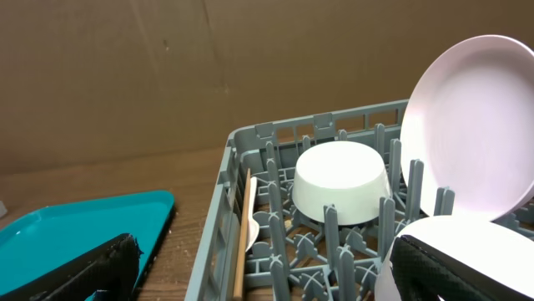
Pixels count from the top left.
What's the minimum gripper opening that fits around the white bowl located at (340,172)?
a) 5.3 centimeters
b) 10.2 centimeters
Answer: b
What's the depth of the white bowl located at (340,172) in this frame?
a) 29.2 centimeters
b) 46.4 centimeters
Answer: a
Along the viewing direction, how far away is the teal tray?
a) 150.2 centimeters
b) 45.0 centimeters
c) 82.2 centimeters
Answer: b
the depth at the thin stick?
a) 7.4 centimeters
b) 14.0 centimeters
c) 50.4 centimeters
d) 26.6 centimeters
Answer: d
